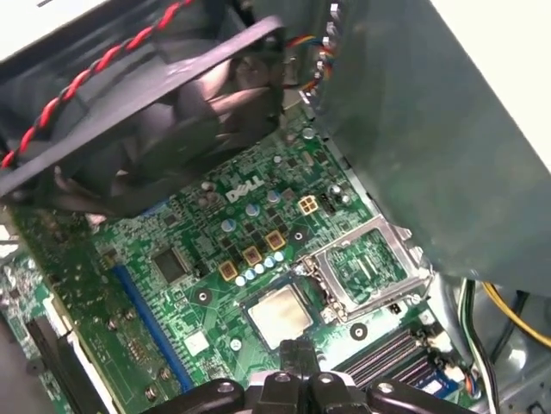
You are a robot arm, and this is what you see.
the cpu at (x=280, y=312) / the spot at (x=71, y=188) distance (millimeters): 144
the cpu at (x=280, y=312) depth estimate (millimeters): 221
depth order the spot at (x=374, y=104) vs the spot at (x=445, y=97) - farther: spot at (x=374, y=104)
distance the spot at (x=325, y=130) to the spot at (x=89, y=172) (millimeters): 163
